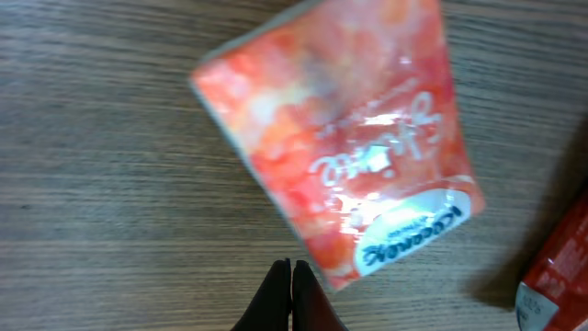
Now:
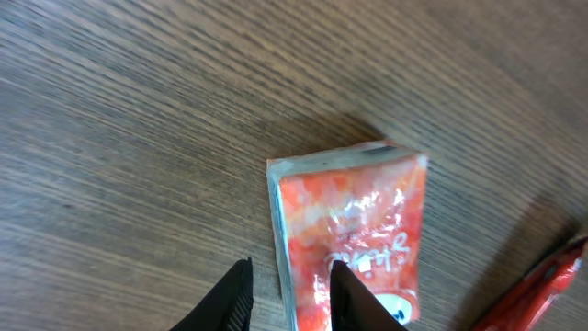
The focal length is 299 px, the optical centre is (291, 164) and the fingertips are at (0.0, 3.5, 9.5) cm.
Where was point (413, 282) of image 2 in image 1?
[463, 164]
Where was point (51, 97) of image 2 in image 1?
out of view
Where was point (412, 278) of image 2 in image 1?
[460, 158]
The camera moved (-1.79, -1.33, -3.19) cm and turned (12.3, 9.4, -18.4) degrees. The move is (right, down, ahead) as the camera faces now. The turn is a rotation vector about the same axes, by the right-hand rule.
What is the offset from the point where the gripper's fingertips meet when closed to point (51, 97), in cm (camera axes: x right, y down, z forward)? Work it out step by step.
In image 1: out of view, so can't triangulate
Estimated depth ≈ 9.5 cm
Right of the camera = (x - centre x) · depth / focal length = (51 - 291) · 9.5 / 299 = -7.6 cm
Down from the camera = (y - centre y) · depth / focal length = (97 - 164) · 9.5 / 299 = -2.1 cm
Offset = (right, down, depth) - fingertips = (-7.6, -2.1, 9.5) - (0.0, 3.5, 9.5) = (-7.6, -5.6, 0.0) cm
Would the fingertips close on that exact spot? no
